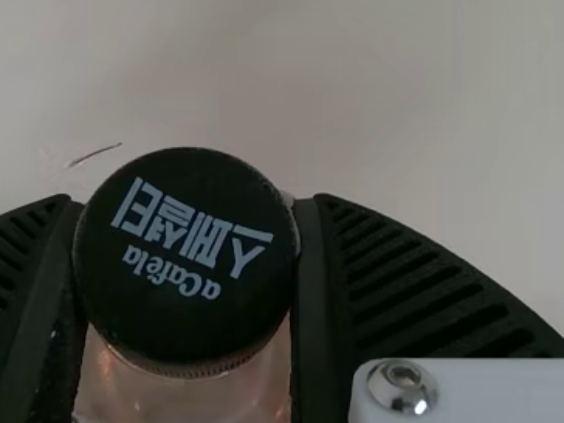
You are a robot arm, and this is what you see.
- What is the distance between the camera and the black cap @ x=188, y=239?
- 11 centimeters
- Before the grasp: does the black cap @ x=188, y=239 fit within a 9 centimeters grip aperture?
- yes
